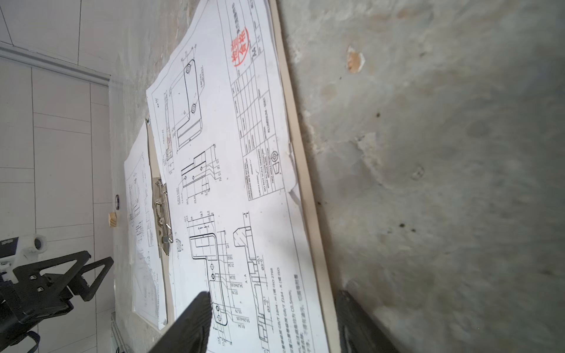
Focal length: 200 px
The camera sees the small wooden block at pixel <112, 219> at a depth of 23.1 inches.
The picture puts the surface at <237, 236> at a depth of 6.2 inches.
Along the camera's viewing axis, the surface at <505, 245> is 2.4 inches out.
